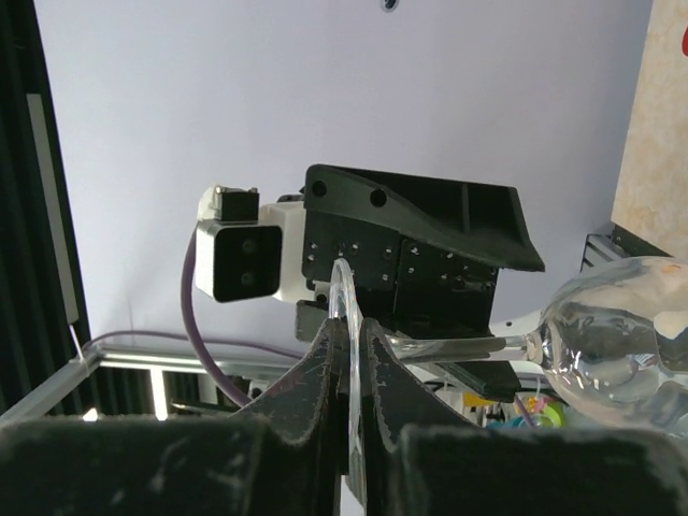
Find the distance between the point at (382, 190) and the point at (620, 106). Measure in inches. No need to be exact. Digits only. 27
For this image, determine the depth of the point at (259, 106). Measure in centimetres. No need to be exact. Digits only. 76
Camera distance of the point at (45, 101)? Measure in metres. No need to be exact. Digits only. 2.23
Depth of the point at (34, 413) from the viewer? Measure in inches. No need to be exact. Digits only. 31
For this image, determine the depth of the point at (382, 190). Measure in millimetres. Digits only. 206
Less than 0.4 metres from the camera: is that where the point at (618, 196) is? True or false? false
